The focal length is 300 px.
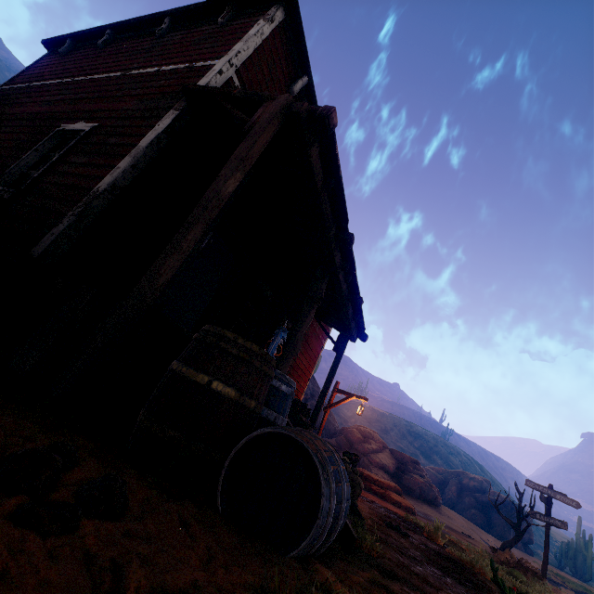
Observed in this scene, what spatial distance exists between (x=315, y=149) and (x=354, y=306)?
4.24 metres

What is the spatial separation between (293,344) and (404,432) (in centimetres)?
6118

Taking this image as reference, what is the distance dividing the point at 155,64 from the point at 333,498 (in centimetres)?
725

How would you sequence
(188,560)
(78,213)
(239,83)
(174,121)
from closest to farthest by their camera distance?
(188,560) < (78,213) < (174,121) < (239,83)

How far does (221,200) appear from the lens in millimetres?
2705

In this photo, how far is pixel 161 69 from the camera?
5.29 meters

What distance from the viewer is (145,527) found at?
1.13 m

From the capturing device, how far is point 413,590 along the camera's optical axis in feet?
6.55

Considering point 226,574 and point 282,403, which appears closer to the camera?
point 226,574

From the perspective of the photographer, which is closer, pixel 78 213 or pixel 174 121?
pixel 78 213

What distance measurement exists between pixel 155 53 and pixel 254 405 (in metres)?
7.33

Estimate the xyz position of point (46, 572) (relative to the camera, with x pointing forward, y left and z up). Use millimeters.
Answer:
(698, 588, -647)

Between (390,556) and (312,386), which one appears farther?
(312,386)

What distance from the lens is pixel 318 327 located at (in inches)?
450

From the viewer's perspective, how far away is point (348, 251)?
5238 mm

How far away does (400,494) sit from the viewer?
1320 centimetres

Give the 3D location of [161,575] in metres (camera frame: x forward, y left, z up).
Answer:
(0.86, 0.39, -0.80)

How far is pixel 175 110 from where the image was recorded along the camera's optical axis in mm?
4164

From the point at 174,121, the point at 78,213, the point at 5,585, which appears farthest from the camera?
the point at 174,121

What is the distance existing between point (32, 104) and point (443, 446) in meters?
68.5

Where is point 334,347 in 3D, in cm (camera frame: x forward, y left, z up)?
(823, -104, -140)

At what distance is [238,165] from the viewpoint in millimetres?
2789

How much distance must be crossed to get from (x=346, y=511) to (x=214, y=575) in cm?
112
